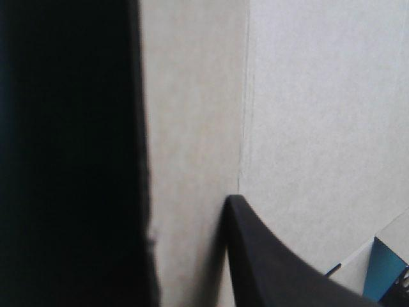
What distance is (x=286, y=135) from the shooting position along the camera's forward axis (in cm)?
16.4

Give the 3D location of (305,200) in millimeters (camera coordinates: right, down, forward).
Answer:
(63, 38, 191)

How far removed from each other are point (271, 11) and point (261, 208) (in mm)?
95

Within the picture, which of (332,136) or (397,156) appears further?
(397,156)

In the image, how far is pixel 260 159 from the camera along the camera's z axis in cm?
15.4

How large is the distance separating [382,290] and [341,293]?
0.288m

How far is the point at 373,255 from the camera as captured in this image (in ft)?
0.947

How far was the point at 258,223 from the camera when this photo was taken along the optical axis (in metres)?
0.095

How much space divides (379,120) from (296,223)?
0.109m

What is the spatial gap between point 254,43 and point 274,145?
53 mm

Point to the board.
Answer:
(191, 128)

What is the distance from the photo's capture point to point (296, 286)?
6.4cm

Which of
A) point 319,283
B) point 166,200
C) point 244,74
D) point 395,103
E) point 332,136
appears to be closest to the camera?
point 319,283

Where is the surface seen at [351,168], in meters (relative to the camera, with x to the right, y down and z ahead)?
(0.105, 0.021, 0.223)

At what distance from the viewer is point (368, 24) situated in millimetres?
195

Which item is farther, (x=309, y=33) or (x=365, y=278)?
(x=365, y=278)

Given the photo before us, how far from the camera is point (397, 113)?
0.258 metres

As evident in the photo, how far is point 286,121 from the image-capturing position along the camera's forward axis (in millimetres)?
162
